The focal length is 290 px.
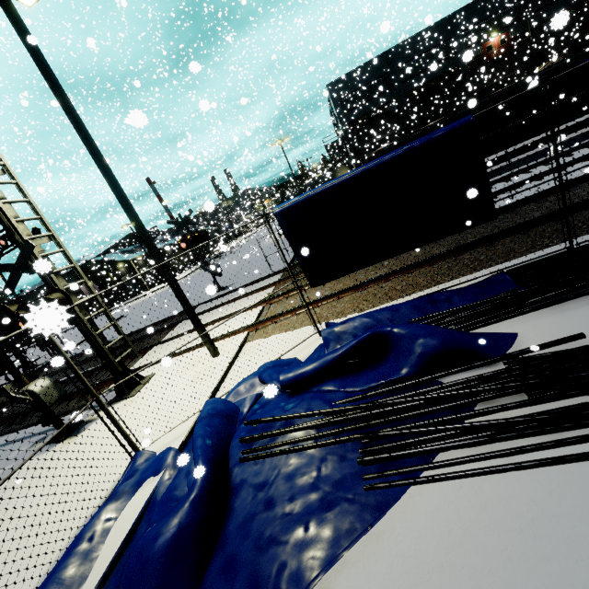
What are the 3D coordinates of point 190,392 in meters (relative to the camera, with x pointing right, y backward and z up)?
(-2.52, -7.11, -2.37)

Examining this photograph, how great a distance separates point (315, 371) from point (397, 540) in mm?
2580

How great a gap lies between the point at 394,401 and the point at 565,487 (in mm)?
1740

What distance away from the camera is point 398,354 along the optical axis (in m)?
4.78

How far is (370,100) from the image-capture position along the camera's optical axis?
4047 cm

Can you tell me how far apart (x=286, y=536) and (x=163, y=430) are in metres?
3.91

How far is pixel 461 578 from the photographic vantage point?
2.33 m

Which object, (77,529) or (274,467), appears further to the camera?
(77,529)

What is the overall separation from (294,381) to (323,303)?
3859 mm

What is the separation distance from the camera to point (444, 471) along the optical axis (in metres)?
3.11

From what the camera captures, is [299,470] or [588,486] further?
[299,470]

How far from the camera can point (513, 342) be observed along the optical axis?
13.8 ft

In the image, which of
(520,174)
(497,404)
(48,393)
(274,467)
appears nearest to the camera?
(497,404)

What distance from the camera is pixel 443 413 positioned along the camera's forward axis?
12.3 feet

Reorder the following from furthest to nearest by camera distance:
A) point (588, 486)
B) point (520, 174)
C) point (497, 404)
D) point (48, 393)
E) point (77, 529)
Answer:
1. point (520, 174)
2. point (48, 393)
3. point (77, 529)
4. point (497, 404)
5. point (588, 486)

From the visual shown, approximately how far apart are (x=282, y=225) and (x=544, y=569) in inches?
226

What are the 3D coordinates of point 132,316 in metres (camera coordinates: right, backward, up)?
(-15.69, -28.45, -2.09)

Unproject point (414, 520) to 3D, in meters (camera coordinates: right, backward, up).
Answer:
(1.15, -2.83, -2.17)

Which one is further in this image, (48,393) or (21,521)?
(48,393)

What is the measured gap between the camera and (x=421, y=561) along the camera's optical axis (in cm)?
253

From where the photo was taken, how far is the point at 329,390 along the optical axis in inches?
191

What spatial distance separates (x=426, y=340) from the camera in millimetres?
4375

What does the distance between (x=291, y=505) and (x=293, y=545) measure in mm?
431
